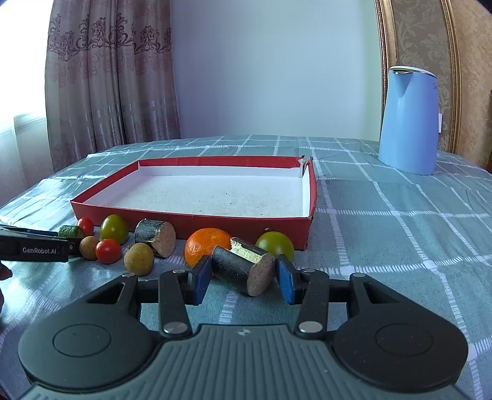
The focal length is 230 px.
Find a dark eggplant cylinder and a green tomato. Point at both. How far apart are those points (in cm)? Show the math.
Dark eggplant cylinder: at (156, 234), depth ≈ 19.6 cm
Green tomato: at (275, 243), depth ≈ 17.2 cm
Difference in the image plane ≈ 10.4 cm
Depth difference = 19.6 - 17.2 = 2.4 cm
Straight-line distance = sqrt(difference in the image plane^2 + depth difference^2) = sqrt(10.4^2 + 2.4^2) = 10.7 cm
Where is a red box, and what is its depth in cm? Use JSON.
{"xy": [257, 185], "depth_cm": 34.6}
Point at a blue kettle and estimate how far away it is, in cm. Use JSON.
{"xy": [410, 118], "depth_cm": 35.7}
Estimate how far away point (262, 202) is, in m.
0.30
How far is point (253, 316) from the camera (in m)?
0.14
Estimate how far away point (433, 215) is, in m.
0.24
